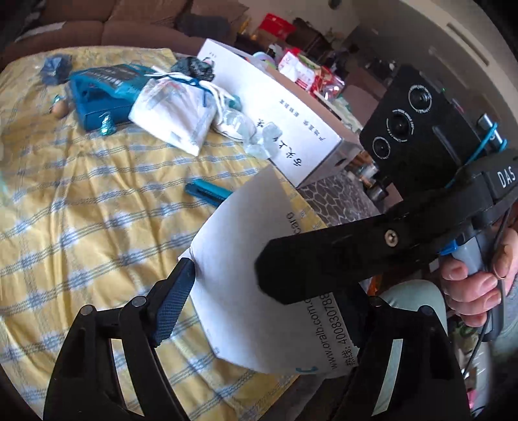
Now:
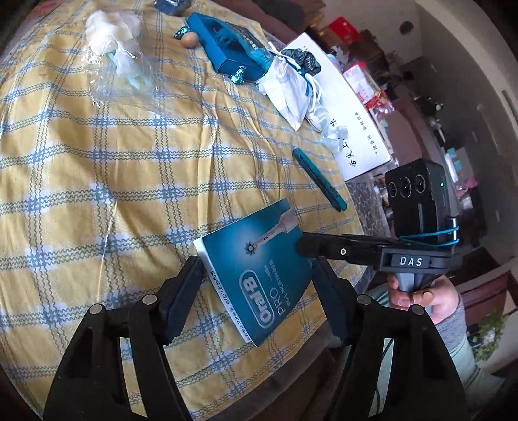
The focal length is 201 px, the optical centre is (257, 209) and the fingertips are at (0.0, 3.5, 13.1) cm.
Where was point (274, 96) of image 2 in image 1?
[152, 127]
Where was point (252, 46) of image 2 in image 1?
[115, 83]
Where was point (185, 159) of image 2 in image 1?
[42, 260]
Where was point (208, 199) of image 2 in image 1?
[64, 301]
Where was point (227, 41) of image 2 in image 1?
[86, 93]
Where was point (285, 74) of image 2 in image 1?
[154, 96]
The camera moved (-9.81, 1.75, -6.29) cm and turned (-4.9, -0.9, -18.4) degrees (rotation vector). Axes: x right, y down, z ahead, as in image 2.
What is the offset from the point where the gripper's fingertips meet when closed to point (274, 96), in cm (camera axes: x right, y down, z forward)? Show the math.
In image 1: (152, 127)
Lens distortion: too large to triangulate
Depth by eye ≈ 23.9 cm
Right of the camera ≈ 2.3 cm
Down from the camera ≈ -15.2 cm
Offset = (right, down, depth) - fingertips = (2.3, -15.2, 23.9) - (0.0, 3.5, 13.1) = (2.3, -18.7, 10.8) cm
Between the fingers? no
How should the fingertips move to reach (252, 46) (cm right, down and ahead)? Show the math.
In image 1: (115, 83)
Lens distortion: too large to triangulate
Depth by eye ≈ 20.3 cm
Right of the camera ≈ -0.6 cm
Down from the camera ≈ -21.8 cm
Offset = (right, down, depth) - fingertips = (-0.6, -21.8, 20.3) - (0.0, 3.5, 13.1) = (-0.6, -25.3, 7.2) cm
Between the fingers? no
